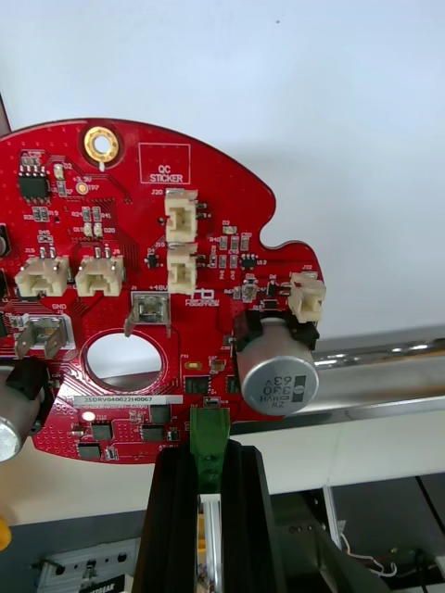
> How far into the scene is point (24, 87), counting from the camera? Report lengths in mm. Tell me briefly.
The camera is 123 millimeters from point (24, 87).
> What's the depth of the metal tray located at (399, 357) in this frame? Report lengths in mm. Tell me briefly.
198 millimeters, roughly.
> I want to know how far the round red circuit board located at (139, 268) is from the camera. Report lengths in mm. Tell me briefly.
87 millimeters or so.
> How far apart, point to point, are point (369, 49) and the round red circuit board located at (139, 268)? Report lengths in mm. Tell me briefly.
116 millimeters
> Let me know the depth of point (34, 51). Report lengths in mm. Tell me briefly.
It's 118 millimeters away.
> Please compute the straight-line distance between the metal tray located at (399, 357) and point (24, 87). Report lengths in mm. Tell me briefly.
Roughly 211 millimeters in a straight line.
> How far into the scene is point (369, 49), counting from the camera? Report lengths in mm. Tell me briefly.
Looks like 128 millimeters.
> Point (176, 31) is how far from point (334, 186)? Report lengths in mm. Tell me briefly.
My estimate is 82 millimeters.
